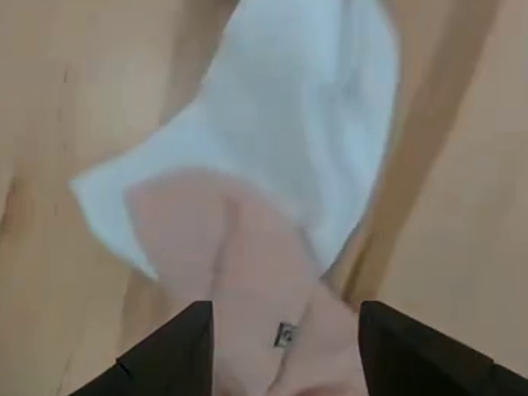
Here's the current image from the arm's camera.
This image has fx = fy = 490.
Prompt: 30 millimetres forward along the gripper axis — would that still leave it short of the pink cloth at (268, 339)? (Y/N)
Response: Y

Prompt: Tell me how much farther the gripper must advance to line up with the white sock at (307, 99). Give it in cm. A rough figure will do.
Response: about 7 centimetres

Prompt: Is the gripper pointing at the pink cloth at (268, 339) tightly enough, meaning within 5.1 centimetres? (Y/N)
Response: Y

